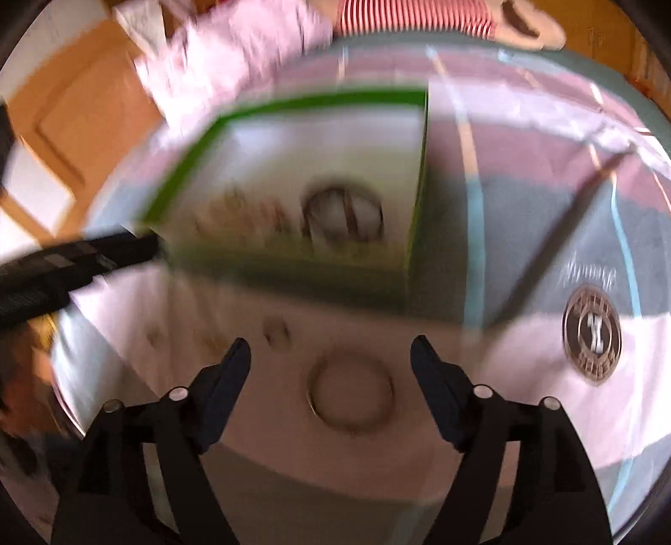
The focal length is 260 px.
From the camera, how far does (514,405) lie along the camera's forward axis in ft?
0.210

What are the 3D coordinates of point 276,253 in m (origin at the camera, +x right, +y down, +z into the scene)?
(-0.036, -0.011, 0.156)

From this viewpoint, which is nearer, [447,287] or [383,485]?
[383,485]

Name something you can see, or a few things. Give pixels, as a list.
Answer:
- gold bangle (351, 393)

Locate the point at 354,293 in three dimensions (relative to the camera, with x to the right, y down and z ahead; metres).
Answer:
(0.013, 0.015, 0.181)

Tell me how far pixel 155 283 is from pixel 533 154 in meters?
0.477

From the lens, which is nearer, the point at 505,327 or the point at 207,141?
the point at 505,327

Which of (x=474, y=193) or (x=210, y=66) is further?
(x=210, y=66)

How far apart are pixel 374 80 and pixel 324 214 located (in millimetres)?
339

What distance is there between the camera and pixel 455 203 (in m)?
0.213

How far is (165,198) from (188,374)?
0.197 metres

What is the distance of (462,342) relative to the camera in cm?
16.2

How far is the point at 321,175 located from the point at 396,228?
10.8 cm

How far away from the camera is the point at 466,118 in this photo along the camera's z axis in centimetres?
26.7

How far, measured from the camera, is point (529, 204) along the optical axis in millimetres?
192

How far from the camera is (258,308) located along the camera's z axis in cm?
21.3

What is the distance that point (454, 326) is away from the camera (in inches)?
6.64

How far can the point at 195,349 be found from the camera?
0.210 meters
